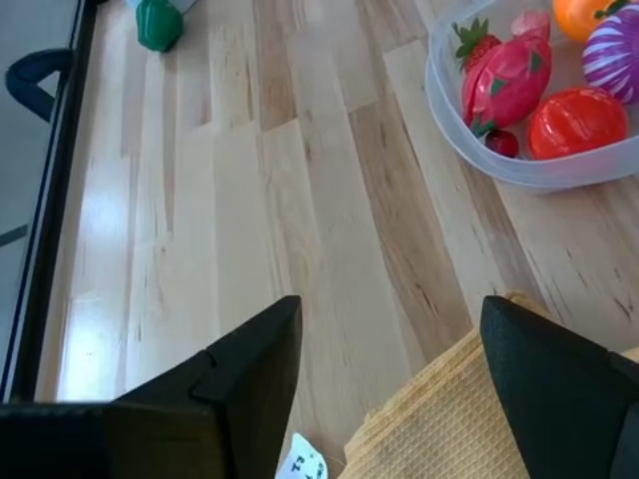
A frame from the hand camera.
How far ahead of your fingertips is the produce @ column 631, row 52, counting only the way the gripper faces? approximately 17.2 cm
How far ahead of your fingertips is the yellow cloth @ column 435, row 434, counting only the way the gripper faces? approximately 7.3 cm
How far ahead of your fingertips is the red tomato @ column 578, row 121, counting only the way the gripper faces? approximately 16.4 cm
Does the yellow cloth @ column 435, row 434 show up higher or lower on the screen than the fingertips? lower
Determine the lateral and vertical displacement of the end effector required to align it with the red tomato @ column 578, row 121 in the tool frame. 11.6 cm to the right, 3.7 cm up
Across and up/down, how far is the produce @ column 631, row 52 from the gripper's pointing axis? 14.4 cm to the right, 7.5 cm up
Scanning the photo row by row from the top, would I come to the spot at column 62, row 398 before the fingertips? no
